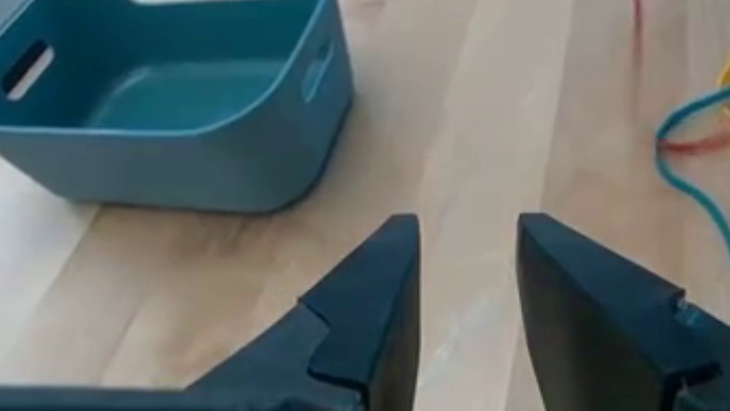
Query: To get my fingers lined up with the teal basket at (179, 109), which way and how far do I move sideways?
(a) 11.8 centimeters right
(b) 11.8 centimeters left
Result: (b)
Query: Forward distance along the gripper's axis, fingertips to the teal basket at (179, 109)?
(a) 79.2 centimeters
(b) 21.6 centimeters
(c) 41.3 centimeters
Result: (b)
